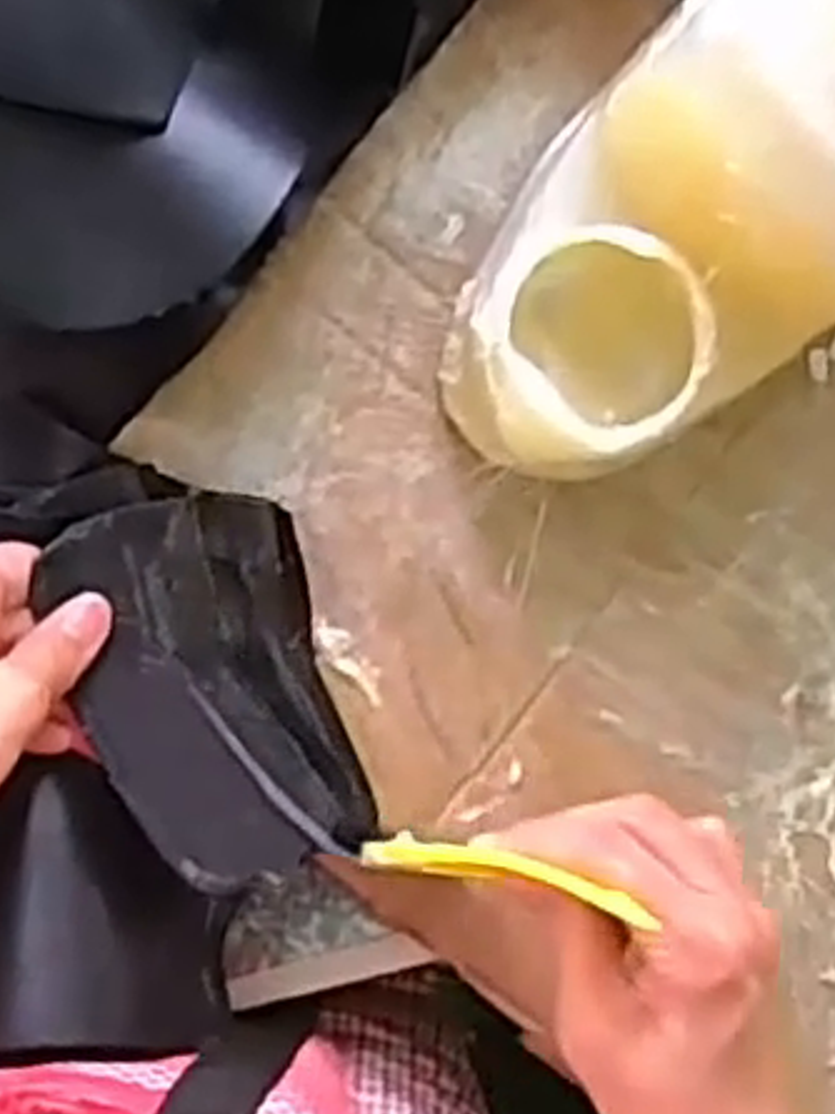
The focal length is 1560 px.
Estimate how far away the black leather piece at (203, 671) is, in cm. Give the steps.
Opposite edges: (135, 502), (271, 880)
Actual size: about 13.0 cm
Size in pixels = sqrt((271 - 135)^2 + (880 - 502)^2) = 402 px
Distance from the camera = focal length * actual size / size in pixels = 1560 * 13.0 / 402 = 50.4 cm
